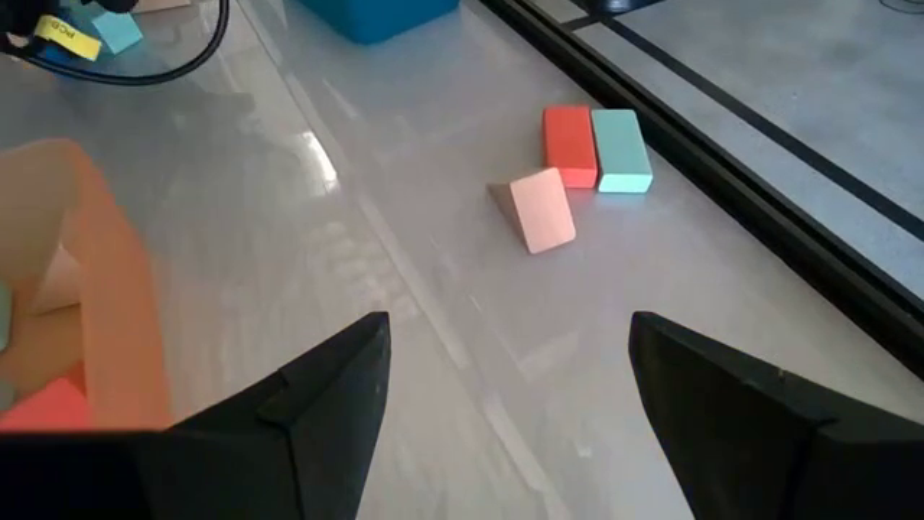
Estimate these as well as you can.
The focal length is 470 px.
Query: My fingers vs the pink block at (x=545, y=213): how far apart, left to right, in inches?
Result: 1.4 in to the right, approximately.
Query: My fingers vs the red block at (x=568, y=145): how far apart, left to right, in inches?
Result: 2.2 in to the right, approximately.
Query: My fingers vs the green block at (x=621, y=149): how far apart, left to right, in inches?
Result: 3.4 in to the right, approximately.
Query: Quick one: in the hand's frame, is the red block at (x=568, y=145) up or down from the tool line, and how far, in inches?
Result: Go 0.8 in up.
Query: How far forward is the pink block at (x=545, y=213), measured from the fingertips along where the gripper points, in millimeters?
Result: 154 mm.
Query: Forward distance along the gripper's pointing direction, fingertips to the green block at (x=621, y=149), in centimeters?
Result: 19.3 cm in the pointing direction.
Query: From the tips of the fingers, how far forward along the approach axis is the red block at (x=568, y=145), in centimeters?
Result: About 19.7 cm along the axis.
